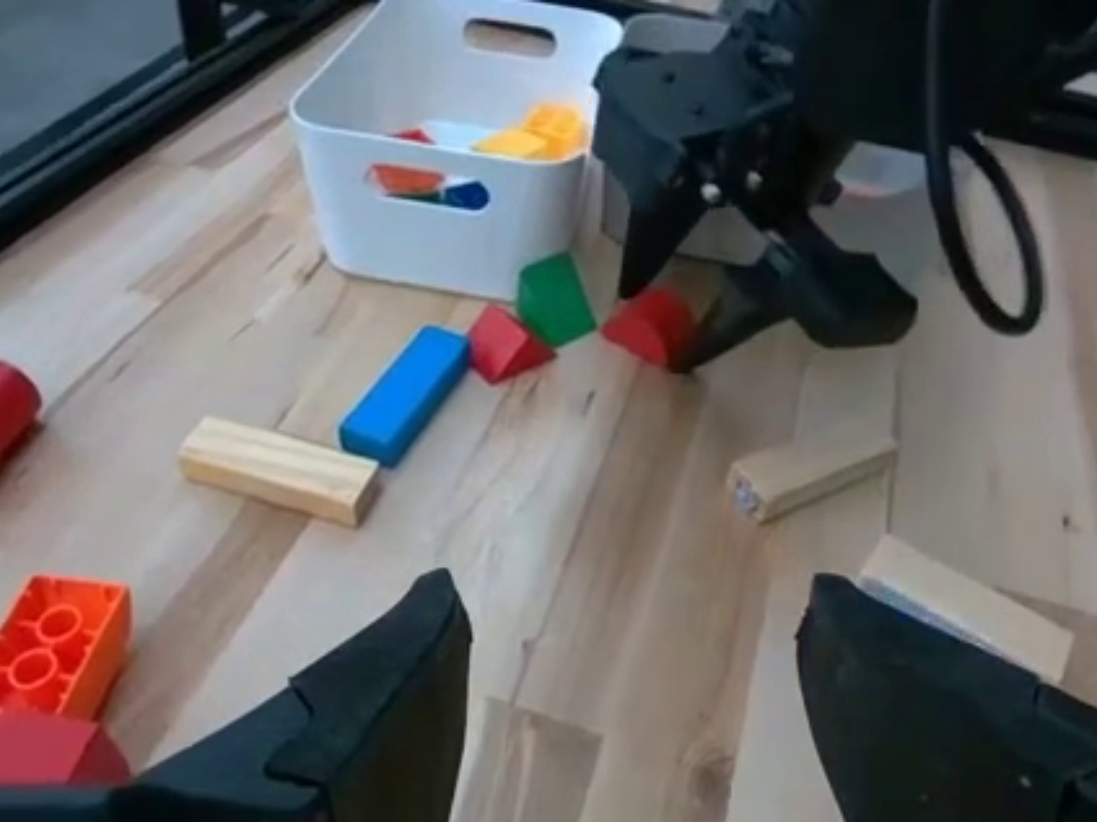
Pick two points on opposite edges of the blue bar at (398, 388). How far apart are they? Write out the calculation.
True span: about 2.9 cm
Opposite edges: (380, 374), (431, 413)
Span in pixels = sqrt((431 - 380)^2 + (413 - 374)^2) = 64 px
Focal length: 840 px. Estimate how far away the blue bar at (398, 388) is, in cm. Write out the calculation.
Depth = focal length * true span / span in pixels = 840 * 2.9 / 64 = 38.1 cm
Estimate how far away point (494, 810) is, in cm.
25.8
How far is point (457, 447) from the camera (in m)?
0.362
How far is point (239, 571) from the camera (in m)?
0.309
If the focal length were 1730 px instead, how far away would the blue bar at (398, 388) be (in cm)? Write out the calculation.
Depth = focal length * true span / span in pixels = 1730 * 2.9 / 64 = 78.4 cm
